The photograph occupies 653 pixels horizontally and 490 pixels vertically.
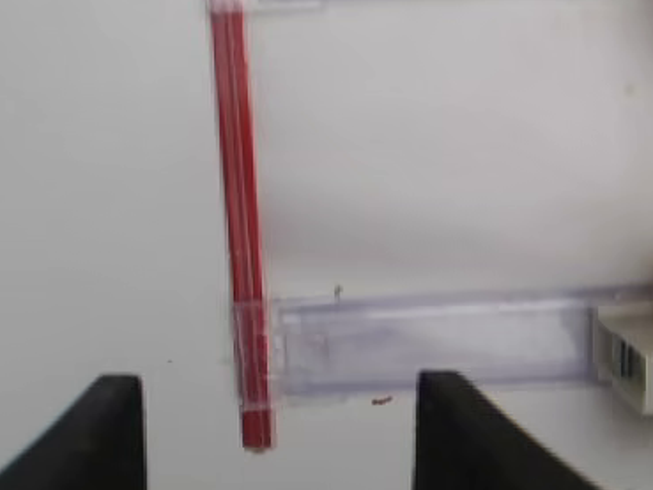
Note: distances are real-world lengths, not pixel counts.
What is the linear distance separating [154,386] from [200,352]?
0.021 metres

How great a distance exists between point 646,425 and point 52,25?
0.790 feet

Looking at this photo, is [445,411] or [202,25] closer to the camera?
[445,411]

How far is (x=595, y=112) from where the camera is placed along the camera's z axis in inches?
11.12

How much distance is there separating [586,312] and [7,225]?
0.197 m

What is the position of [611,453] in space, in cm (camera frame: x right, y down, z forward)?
(9.9, 7.3, 31.2)

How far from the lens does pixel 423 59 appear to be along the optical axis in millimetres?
277

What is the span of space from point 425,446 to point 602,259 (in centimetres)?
19.9

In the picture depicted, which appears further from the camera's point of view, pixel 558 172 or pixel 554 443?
pixel 554 443

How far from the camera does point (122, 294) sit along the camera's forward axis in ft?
0.967

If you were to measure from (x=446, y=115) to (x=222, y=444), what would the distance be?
13.9cm

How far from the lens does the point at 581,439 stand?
1.018 ft

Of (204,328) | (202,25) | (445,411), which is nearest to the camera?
(445,411)

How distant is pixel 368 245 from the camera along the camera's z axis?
0.957 ft

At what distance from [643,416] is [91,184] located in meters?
0.205

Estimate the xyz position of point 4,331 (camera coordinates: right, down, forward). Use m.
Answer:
(-0.112, 0.030, 0.297)

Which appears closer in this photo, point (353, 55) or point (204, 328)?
point (353, 55)

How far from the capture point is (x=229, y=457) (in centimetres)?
31.0

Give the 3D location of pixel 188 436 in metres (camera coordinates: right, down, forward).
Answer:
(-0.049, 0.068, 0.308)

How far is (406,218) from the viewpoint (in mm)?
290

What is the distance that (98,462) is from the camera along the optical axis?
9.2 centimetres

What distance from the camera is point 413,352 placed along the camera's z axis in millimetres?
301

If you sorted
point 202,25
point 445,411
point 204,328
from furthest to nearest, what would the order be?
point 204,328 > point 202,25 > point 445,411
